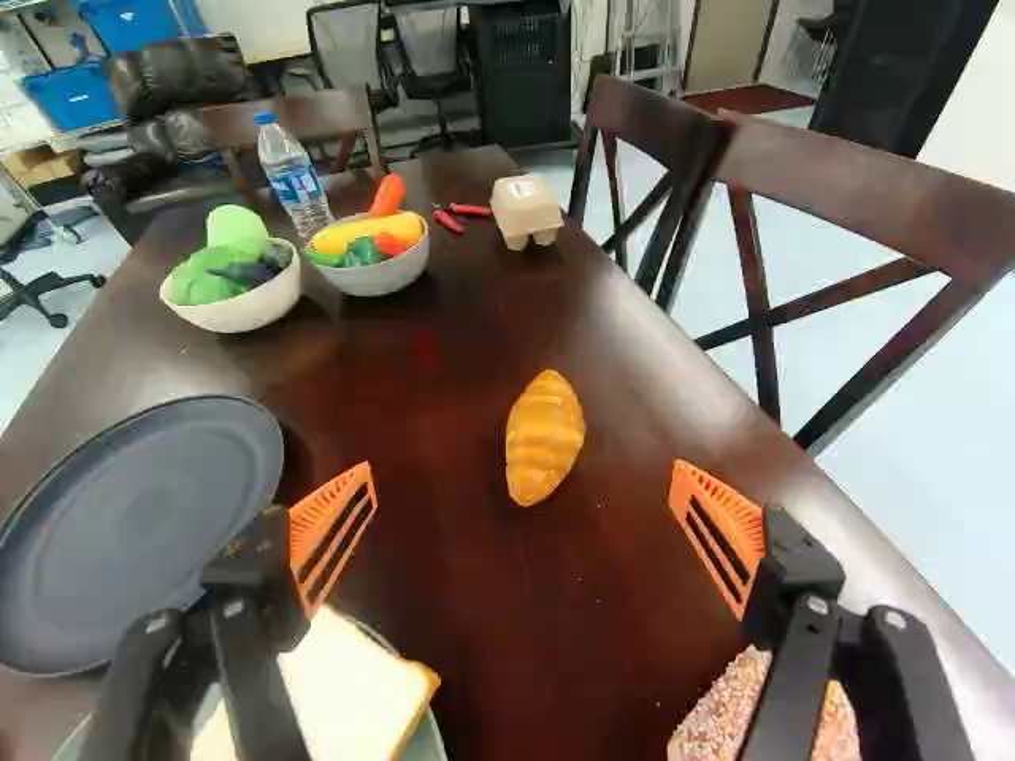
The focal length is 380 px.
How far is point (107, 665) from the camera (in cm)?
25.0
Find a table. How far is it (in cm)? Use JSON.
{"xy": [530, 634], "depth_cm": 25.4}
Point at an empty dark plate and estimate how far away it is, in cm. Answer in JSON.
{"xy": [145, 522], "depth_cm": 32.5}
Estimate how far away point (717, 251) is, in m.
1.910
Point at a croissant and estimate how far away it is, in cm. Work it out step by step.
Position in the image: (543, 438)
Opposite edges: (505, 438), (584, 438)
Span in pixels = 584 − 505 = 79 px
True span ≈ 6.8 cm
Depth = focal length × true span ÷ span in pixels = 380 × 6.8 ÷ 79 = 32.7 cm
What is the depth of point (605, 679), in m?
0.236
